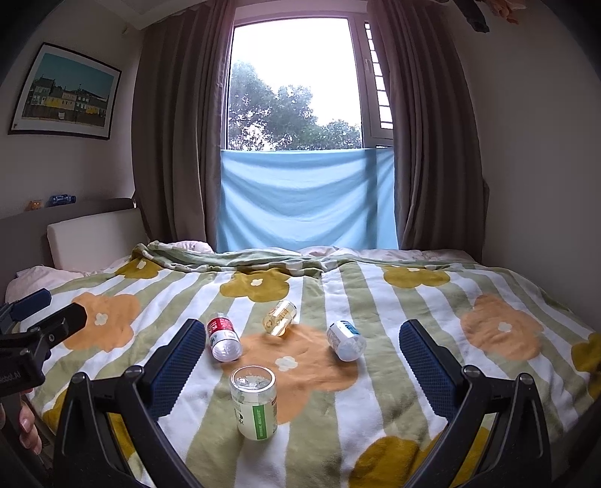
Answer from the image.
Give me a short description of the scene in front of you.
I'm looking across a bed in a bedroom, with several small containers on its patterned cover. Behind the bed is a window with dark curtains and trees visible outside. A framed picture hangs on the wall to the left.

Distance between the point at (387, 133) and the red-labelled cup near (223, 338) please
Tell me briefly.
roughly 133.3 cm

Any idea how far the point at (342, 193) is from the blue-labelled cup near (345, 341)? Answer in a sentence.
That's roughly 105.1 cm.

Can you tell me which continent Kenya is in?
Africa

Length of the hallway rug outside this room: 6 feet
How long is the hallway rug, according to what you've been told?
6 feet

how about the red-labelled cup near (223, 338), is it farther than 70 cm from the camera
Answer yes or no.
No.

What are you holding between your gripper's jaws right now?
Nothing

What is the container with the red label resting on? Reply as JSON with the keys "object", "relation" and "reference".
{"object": "container with the red label", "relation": "on", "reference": "bed cover"}

